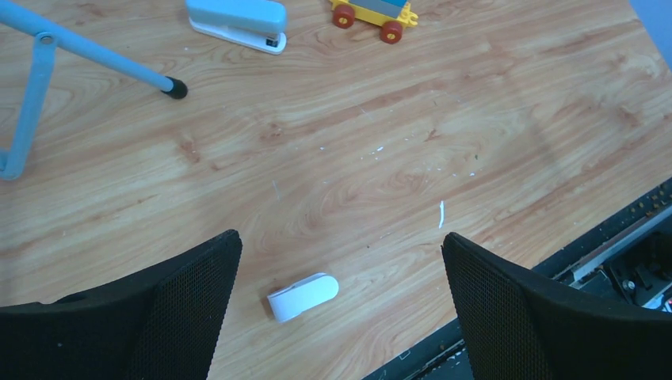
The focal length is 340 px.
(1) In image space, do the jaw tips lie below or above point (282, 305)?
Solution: Above.
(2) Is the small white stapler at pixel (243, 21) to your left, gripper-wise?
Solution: Yes.
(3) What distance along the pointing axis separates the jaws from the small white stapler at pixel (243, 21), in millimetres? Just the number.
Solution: 279
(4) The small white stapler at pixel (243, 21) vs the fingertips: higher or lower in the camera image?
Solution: Higher.
